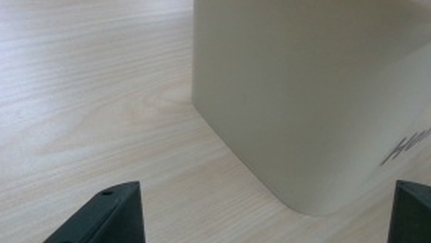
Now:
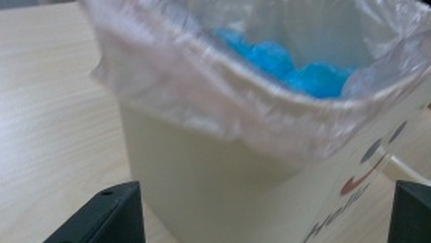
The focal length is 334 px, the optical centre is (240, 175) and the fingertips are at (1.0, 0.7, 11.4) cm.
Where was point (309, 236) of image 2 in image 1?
[390, 154]
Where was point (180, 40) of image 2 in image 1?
out of view
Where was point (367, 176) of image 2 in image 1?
out of view
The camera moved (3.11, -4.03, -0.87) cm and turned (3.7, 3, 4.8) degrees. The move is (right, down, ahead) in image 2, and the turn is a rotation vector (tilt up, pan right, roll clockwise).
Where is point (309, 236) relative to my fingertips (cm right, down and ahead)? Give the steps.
In image 1: (390, 154)
Lens distortion: small
Corrected for the turn = (390, 154) rotated by (-3.7, -3, -4.8) degrees = (368, 164)
Parallax in y = 164 - 236 = -72 px
Pixels from centre = 164 - 175 = -11 px
Depth = (focal length * move down - pixels from centre * move ahead) / parallax = (334 * (-4.03) - (-11) * (-0.87)) / (-72) = (-1346.02 - 9.57) / (-72) = -1355.59 / (-72) = 18.8 cm
Right of the camera = (x - centre x) * depth / focal length = (309 - 240) * 18.8 / 334 = 3.9 cm
Down from the camera = (y - centre y) * depth / focal length = (236 - 175) * 18.8 / 334 = 3.4 cm
Offset = (right, down, depth) - fingertips = (3.9, 3.4, 18.8) - (1.0, 0.7, 11.4) = (2.9, 2.7, 7.4) cm
Would closing now pinch that exact spot? no
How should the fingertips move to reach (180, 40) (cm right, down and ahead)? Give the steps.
In image 1: out of view, so can't triangulate
Depth by eye: about 10.9 cm
Right of the camera = (x - centre x) * depth / focal length = (180 - 240) * 10.9 / 334 = -2.0 cm
Down from the camera = (y - centre y) * depth / focal length = (40 - 175) * 10.9 / 334 = -4.4 cm
Offset = (right, down, depth) - fingertips = (-2.0, -4.4, 10.9) - (1.0, 0.7, 11.4) = (-3.0, -5.1, -0.5) cm
Would closing now pinch that exact spot? no
